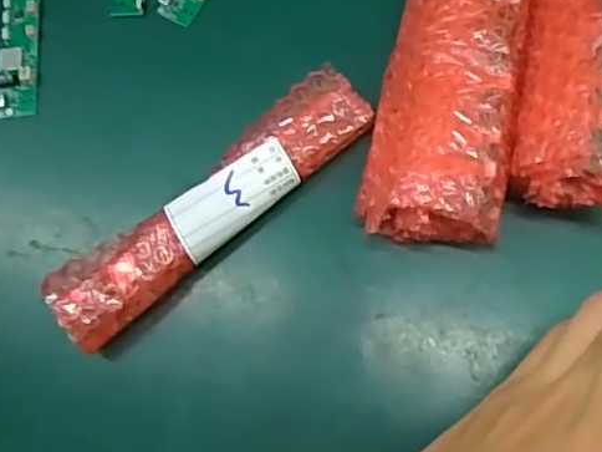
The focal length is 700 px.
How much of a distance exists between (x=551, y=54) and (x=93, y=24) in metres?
0.274

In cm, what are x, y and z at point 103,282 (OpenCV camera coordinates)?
(-10.0, 2.8, 37.9)

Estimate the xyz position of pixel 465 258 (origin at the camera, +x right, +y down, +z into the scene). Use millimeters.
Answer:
(89, 18, 371)

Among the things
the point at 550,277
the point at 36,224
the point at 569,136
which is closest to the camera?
the point at 569,136

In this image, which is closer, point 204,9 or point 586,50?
point 586,50

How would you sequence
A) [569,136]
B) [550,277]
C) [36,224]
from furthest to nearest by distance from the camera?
1. [36,224]
2. [550,277]
3. [569,136]

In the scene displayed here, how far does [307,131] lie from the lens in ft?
1.246

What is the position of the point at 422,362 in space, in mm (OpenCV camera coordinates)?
(64, 71, 366)

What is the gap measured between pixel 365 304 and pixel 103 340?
135 mm

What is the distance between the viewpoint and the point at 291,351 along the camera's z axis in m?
0.383

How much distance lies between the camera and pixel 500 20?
1.110 feet

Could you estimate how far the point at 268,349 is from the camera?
0.387 meters

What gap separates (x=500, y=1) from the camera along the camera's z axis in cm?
34.1

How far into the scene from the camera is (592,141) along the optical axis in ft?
0.972

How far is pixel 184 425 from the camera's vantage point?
0.393 m

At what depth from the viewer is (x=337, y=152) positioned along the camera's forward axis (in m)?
0.384

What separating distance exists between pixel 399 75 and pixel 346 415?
7.08 inches

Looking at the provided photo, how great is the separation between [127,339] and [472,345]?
0.598 feet

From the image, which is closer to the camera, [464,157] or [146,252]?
[464,157]

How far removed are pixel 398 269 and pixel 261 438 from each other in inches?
4.45

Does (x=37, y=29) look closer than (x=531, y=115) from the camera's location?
No

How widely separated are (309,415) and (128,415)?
101mm

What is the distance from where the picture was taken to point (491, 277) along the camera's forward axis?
368 millimetres
